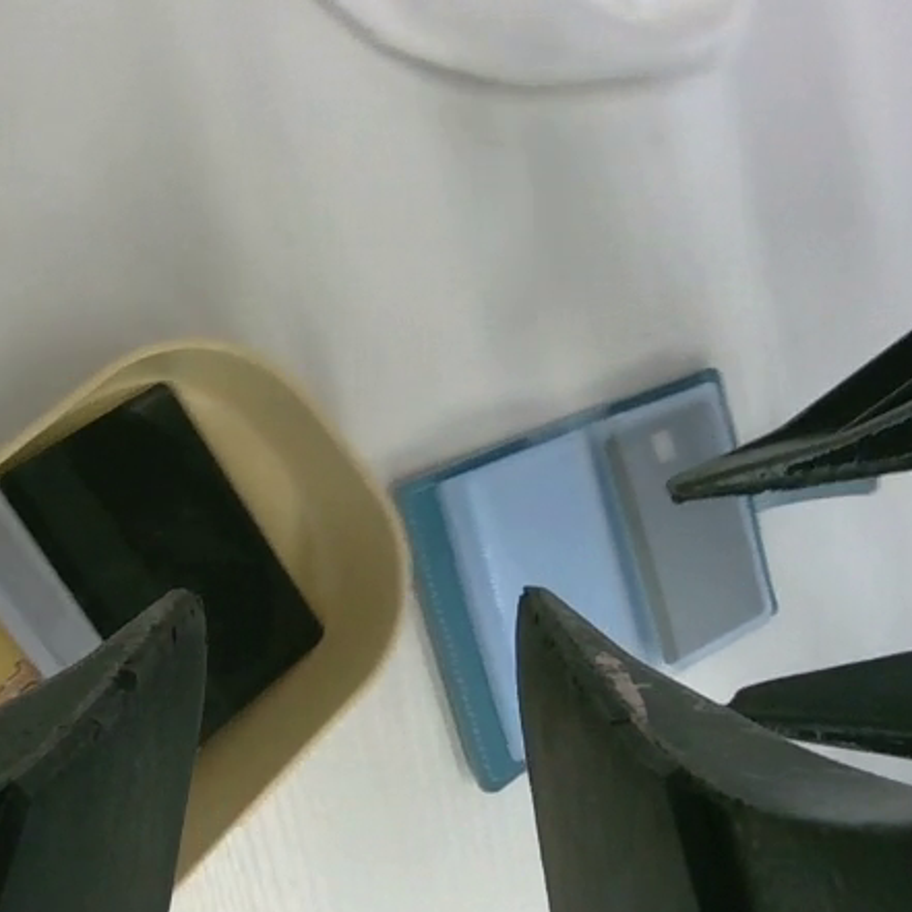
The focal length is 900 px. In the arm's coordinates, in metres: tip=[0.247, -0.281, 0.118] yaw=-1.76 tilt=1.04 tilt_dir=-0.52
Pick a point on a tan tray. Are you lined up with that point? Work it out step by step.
Tan tray: pixel (315, 501)
Going straight down, the gripper lands at: (166, 595)
Gap right in the picture ≈ 0.038 m
Gap up in the picture ≈ 0.026 m
Picture right, in the arm's axes = (cos(yaw), sin(yaw)) = (cos(-1.76), sin(-1.76)) = (-0.188, -0.982)
Picture up, in the arm's axes = (-sin(yaw), cos(yaw)) = (0.982, -0.188)
Move = gap right × picture right + gap up × picture up = 0.038 × (-0.188, -0.982) + 0.026 × (0.982, -0.188) = (0.018, -0.042) m
New position = tip + move = (0.247, -0.281) + (0.018, -0.042) = (0.265, -0.323) m
Distance to move = √(0.018² + (-0.042)²) = 0.046 m
Lined up (within 0.02 m)? 0.046 ≥ 0.02, so no
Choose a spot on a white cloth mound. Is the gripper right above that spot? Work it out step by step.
White cloth mound: pixel (522, 42)
Going straight down, the gripper lands at: (166, 595)
Gap right in the picture ≈ 0.102 m
Gap up in the picture ≈ 0.171 m
Picture right, in the arm's axes = (cos(yaw), sin(yaw)) = (cos(-1.76), sin(-1.76)) = (-0.188, -0.982)
Picture up, in the arm's axes = (-sin(yaw), cos(yaw)) = (0.982, -0.188)
Move = gap right × picture right + gap up × picture up = 0.102 × (-0.188, -0.982) + 0.171 × (0.982, -0.188) = (0.149, -0.132) m
New position = tip + move = (0.247, -0.281) + (0.149, -0.132) = (0.396, -0.413) m
Distance to move = √(0.149² + (-0.132)²) = 0.199 m
Lined up (within 0.02 m)? 0.199 ≥ 0.02, so no
